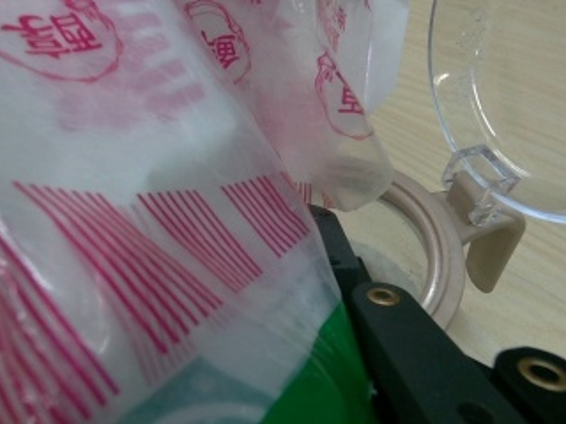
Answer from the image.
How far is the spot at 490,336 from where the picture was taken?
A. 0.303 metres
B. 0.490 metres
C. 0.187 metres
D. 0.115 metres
C
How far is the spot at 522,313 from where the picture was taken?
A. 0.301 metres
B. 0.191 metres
B
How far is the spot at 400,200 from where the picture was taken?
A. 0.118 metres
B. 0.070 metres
A
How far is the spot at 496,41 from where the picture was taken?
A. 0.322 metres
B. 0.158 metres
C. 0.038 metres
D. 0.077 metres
A
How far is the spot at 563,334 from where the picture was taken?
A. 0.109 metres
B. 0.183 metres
B
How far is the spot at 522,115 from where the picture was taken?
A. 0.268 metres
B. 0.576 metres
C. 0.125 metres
A
